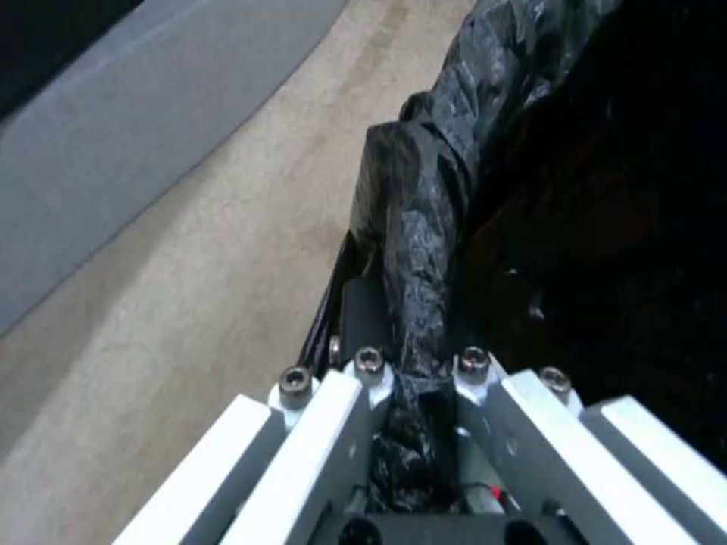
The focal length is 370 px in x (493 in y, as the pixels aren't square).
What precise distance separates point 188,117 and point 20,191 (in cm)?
20.9

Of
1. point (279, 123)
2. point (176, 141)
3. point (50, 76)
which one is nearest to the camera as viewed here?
point (50, 76)

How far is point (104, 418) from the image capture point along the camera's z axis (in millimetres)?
419

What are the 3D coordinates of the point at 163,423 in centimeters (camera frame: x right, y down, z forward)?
(-22.9, 13.0, 42.3)

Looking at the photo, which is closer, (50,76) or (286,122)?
(50,76)

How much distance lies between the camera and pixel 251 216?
0.55 metres

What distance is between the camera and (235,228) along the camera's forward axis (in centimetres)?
54.2

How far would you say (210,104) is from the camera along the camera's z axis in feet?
1.81

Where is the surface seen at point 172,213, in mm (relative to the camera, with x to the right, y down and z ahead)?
(-282, -67, 545)

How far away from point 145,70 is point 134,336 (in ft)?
0.81

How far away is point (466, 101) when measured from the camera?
0.13 metres

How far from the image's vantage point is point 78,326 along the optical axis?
46.2cm

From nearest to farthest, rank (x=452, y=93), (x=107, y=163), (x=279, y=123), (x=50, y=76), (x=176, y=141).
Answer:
1. (x=452, y=93)
2. (x=50, y=76)
3. (x=107, y=163)
4. (x=176, y=141)
5. (x=279, y=123)

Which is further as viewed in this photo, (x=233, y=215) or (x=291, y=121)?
(x=291, y=121)

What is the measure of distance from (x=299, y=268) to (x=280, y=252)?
0.04 metres

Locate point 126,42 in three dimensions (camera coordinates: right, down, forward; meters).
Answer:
(-0.272, -0.199, 0.420)

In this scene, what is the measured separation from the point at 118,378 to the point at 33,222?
0.531ft

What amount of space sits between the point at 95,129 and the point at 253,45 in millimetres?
247

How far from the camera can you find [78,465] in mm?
397

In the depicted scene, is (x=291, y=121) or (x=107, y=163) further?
(x=291, y=121)

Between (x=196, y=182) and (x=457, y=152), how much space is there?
54.0 centimetres

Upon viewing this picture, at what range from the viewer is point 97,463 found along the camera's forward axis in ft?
1.31

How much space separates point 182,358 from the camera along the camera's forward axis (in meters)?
0.46
